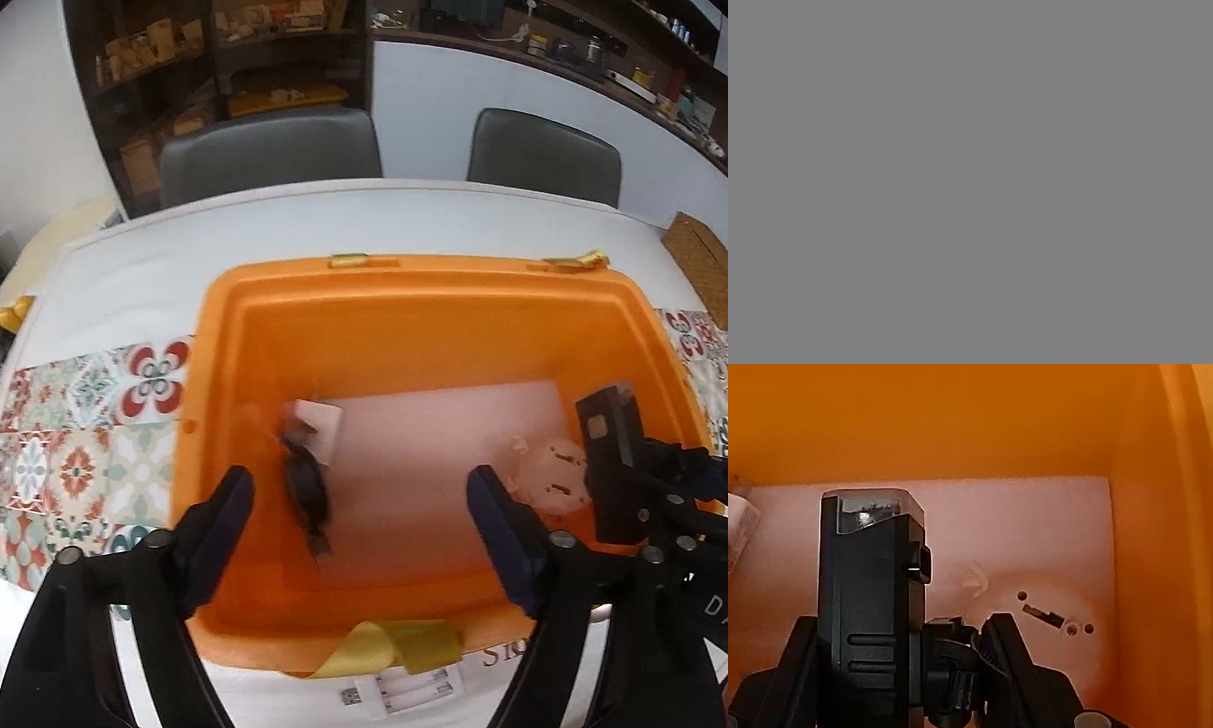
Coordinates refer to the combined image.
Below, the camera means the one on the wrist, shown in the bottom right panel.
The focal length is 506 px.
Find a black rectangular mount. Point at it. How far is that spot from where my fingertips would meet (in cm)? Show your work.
Where the fingertips would meet: pixel (907, 640), depth ≈ 12.9 cm
Black rectangular mount: pixel (872, 642), depth ≈ 10.3 cm
Forward = object depth - fingertip depth = 10.3 - 12.9 = -2.6 cm
Right of the fingertips ≈ -0.8 cm
Down from the fingertips ≈ -0.7 cm
Total distance = √(forward² + right² + down²) = √((-2.6)² + (-0.8)² + (-0.7)²) = 2.8 cm
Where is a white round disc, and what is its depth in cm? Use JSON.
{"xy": [1048, 618], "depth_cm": 20.9}
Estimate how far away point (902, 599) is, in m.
0.106
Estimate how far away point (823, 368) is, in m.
0.205
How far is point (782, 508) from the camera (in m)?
0.305
